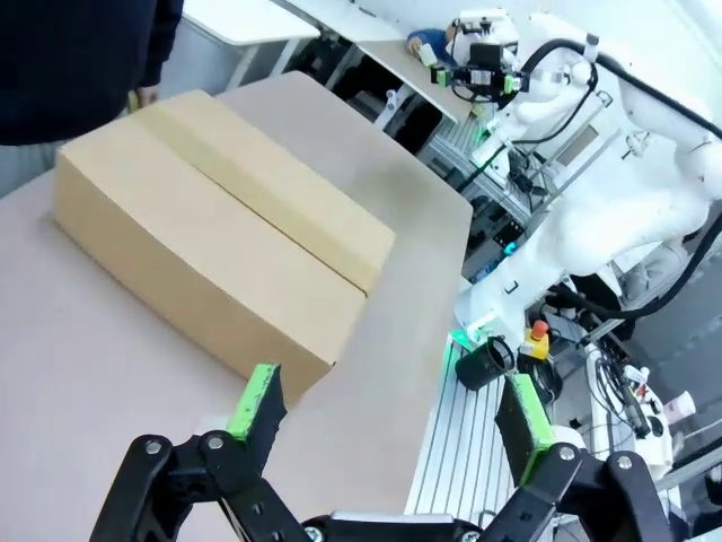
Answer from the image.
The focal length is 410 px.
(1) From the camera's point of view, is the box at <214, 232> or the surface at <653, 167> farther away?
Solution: The surface at <653, 167> is further.
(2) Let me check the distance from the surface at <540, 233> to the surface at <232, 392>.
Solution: approx 68.5 centimeters
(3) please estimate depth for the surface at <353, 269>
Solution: The depth is 45.5 centimeters.
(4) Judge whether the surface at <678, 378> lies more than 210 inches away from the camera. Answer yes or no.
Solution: no
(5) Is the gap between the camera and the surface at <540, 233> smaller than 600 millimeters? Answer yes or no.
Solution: no
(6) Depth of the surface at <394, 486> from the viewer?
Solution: It's 42.9 centimeters away.
